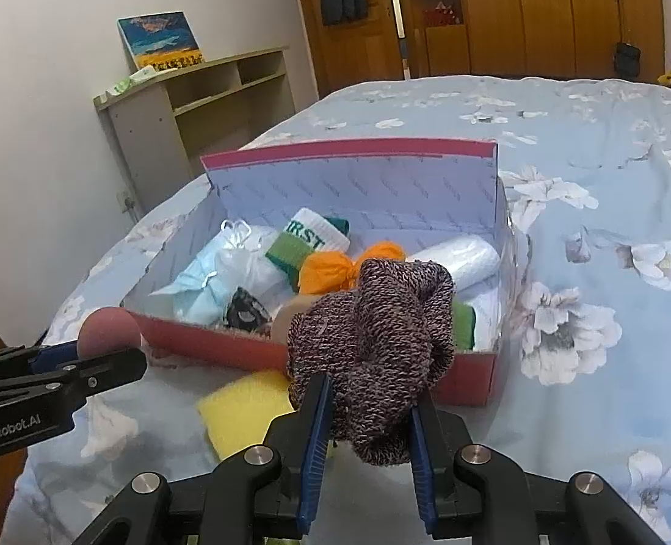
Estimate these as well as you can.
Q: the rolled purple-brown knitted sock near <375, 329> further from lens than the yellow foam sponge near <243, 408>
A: nope
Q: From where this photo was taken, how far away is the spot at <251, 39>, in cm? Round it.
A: 228 centimeters
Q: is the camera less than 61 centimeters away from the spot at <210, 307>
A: yep
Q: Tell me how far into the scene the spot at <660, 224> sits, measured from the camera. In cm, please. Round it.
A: 26 centimeters
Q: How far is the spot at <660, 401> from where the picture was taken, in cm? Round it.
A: 15 centimeters
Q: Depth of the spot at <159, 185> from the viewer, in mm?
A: 1463 millimeters
